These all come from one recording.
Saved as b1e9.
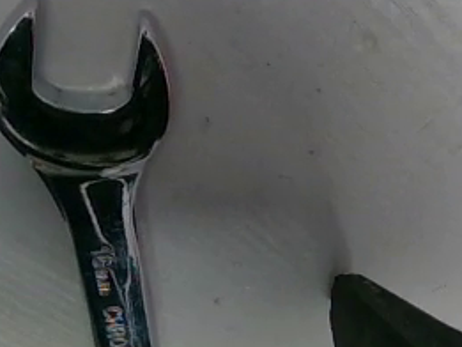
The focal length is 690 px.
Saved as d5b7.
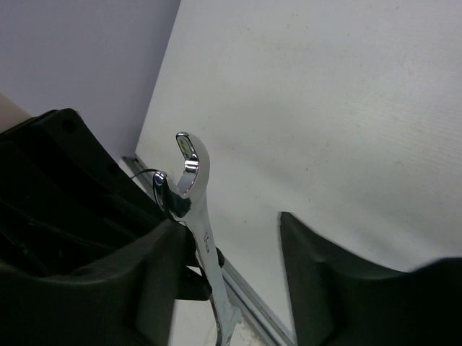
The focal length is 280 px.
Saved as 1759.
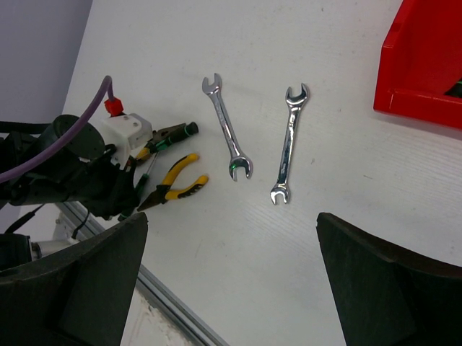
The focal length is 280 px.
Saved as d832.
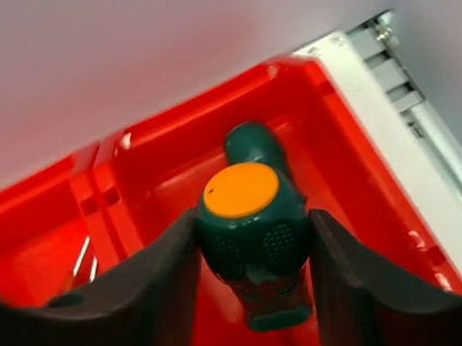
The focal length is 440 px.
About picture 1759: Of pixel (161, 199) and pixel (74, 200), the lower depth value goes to pixel (74, 200).
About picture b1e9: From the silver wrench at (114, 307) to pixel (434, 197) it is 70 mm.
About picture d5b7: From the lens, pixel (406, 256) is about 242 mm away.
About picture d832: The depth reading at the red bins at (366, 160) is 191 mm.
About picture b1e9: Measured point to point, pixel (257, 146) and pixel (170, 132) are 17 mm apart.
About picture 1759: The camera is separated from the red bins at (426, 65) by 273 mm.
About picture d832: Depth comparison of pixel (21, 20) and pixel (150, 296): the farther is pixel (21, 20).
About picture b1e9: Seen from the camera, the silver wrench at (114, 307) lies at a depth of 145 mm.
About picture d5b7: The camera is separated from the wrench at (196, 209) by 122 mm.
